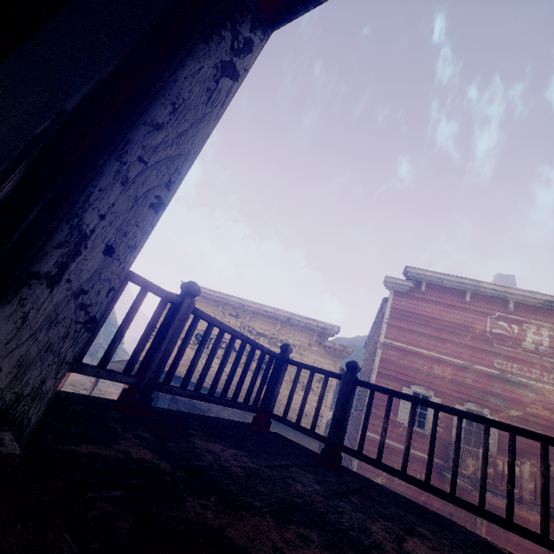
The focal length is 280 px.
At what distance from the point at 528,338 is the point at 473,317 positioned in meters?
2.10

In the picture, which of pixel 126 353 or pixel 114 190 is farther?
pixel 126 353

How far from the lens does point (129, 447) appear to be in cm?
142

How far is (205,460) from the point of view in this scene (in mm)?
1649

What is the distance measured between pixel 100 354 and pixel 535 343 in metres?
43.2

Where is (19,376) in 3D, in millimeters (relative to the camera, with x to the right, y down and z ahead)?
(-756, 291, 813)

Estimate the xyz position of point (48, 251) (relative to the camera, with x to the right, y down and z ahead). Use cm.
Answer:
(-70, -8, 85)

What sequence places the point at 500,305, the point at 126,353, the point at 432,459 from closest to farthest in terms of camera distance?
the point at 432,459
the point at 500,305
the point at 126,353

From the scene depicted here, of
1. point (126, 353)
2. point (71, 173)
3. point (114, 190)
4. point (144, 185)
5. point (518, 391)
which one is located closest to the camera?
point (71, 173)

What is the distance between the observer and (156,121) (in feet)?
3.57

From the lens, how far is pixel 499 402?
434 inches

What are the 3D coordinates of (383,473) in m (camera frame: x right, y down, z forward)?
(4.15, 7.65, 10.77)

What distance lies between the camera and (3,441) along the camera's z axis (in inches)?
25.0

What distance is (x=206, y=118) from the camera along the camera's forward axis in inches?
50.1

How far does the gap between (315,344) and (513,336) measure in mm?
8489

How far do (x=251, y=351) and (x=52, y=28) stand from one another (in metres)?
5.54

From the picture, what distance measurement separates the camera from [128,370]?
214 cm

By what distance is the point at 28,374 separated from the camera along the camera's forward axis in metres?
0.83

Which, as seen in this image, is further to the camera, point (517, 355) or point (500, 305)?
point (500, 305)

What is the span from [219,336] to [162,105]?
223cm

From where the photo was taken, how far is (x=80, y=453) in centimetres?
117

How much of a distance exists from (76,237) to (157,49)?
89 centimetres

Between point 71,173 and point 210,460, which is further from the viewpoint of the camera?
point 210,460
